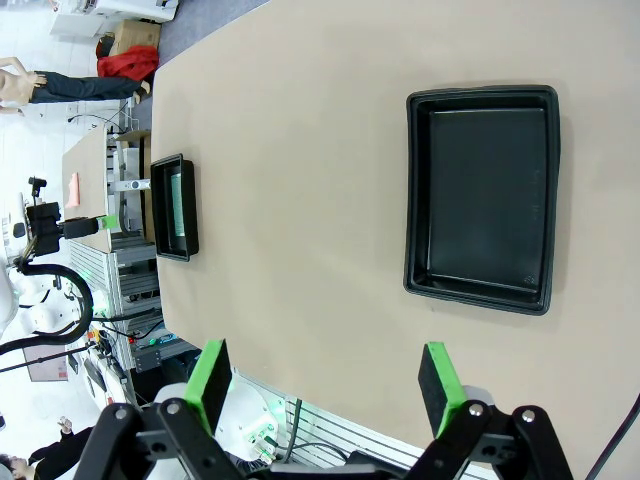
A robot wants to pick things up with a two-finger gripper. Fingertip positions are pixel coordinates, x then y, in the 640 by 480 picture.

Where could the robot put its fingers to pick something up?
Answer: [[532, 199], [569, 202]]

